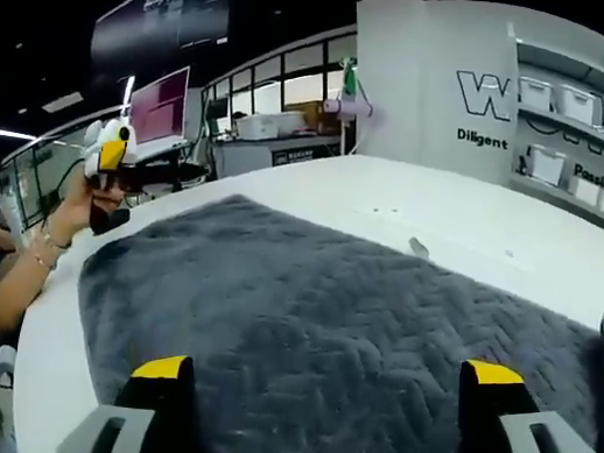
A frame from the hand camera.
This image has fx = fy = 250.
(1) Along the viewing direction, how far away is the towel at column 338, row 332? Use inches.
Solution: 6.6 in from the camera.
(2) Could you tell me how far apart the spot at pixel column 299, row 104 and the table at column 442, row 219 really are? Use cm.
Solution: My estimate is 286.1 cm.
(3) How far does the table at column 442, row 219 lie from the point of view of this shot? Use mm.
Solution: The table at column 442, row 219 sits about 371 mm away.
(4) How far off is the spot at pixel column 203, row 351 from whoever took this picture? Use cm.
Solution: The camera is 15.5 cm from the spot at pixel column 203, row 351.
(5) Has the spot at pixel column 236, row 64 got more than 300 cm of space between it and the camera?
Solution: yes
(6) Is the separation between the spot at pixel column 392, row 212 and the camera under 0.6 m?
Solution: yes
